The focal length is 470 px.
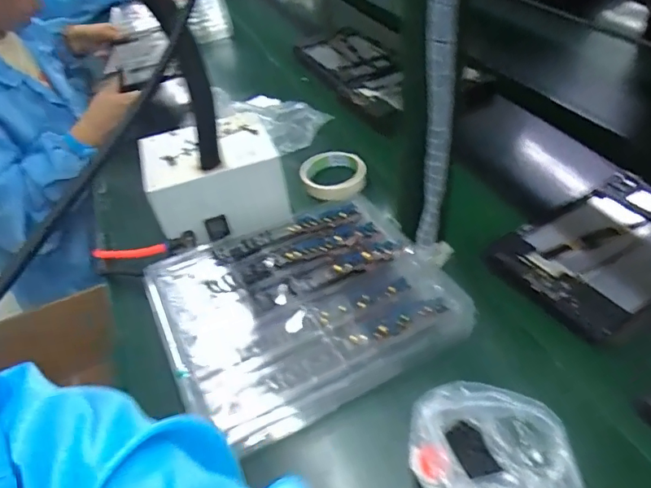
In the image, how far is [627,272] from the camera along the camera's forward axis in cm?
49.4

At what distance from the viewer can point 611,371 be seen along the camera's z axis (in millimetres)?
450

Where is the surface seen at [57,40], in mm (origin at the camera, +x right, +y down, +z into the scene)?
(-579, -441, 1012)

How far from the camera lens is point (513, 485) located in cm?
33.7

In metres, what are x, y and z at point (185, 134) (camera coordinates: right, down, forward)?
(-0.183, -0.142, 0.609)

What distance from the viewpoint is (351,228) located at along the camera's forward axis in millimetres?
546

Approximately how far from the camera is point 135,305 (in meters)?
0.544

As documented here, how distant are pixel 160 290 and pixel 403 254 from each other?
25.9cm

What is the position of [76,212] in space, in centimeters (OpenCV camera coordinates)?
(-44.0, -5.5, 82.9)

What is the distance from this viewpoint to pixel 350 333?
448 millimetres

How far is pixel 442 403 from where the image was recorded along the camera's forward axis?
37.2cm

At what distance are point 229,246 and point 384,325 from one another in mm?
201

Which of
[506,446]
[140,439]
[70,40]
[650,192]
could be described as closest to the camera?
[140,439]

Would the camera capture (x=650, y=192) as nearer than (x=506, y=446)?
No

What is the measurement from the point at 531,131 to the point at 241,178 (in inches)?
23.79

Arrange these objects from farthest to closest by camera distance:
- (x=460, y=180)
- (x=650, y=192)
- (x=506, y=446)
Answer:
1. (x=460, y=180)
2. (x=650, y=192)
3. (x=506, y=446)

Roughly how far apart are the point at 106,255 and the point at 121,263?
26 millimetres

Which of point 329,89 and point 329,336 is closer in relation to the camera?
point 329,336

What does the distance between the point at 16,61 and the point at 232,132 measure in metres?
0.498

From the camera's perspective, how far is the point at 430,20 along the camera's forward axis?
36.0 cm

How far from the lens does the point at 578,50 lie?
101.9cm

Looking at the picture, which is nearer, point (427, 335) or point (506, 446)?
point (506, 446)

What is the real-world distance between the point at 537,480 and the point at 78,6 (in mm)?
1548
